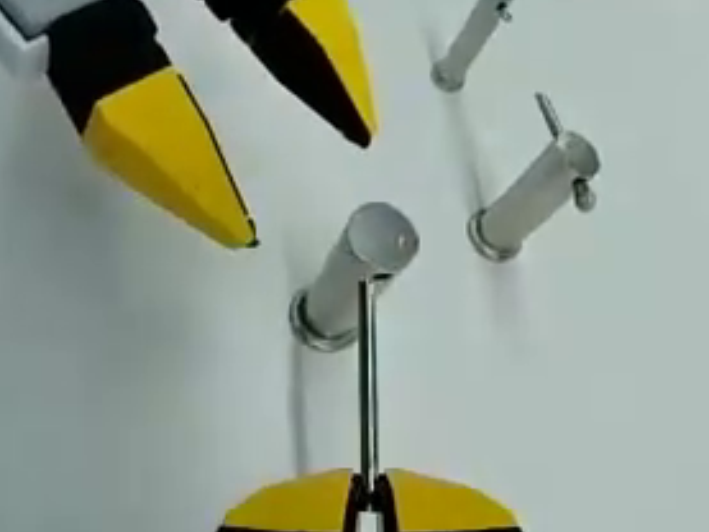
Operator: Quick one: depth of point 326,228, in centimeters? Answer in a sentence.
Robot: Point 326,228 has a depth from the camera of 20.8 cm.
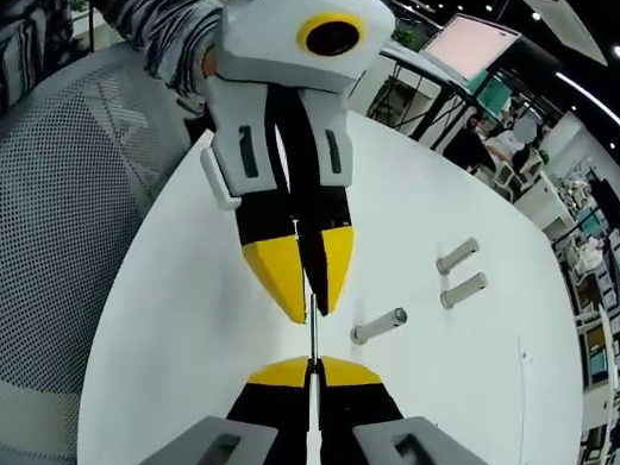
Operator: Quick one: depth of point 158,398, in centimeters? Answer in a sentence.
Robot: Point 158,398 has a depth from the camera of 13.0 cm.
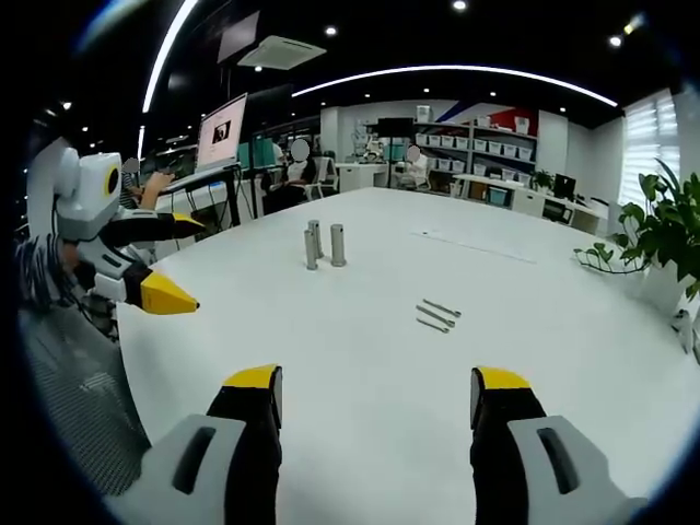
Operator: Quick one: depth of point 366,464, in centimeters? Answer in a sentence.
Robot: Point 366,464 has a depth from the camera of 11.4 cm.
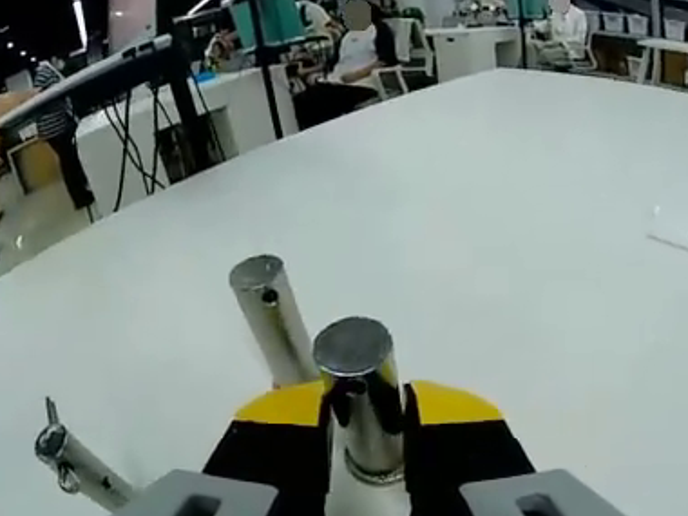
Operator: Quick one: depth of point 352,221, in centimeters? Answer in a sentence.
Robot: Point 352,221 has a depth from the camera of 27.7 cm.
